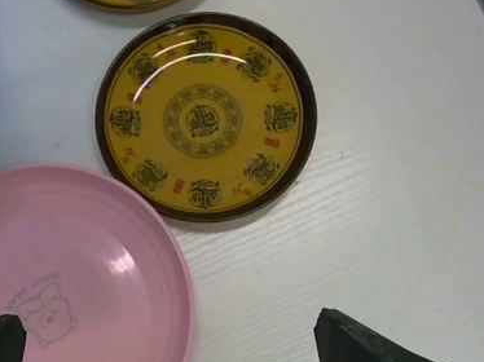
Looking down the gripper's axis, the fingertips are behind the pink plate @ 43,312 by 11.4 centimetres.
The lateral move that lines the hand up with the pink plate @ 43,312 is 9.2 centimetres left.
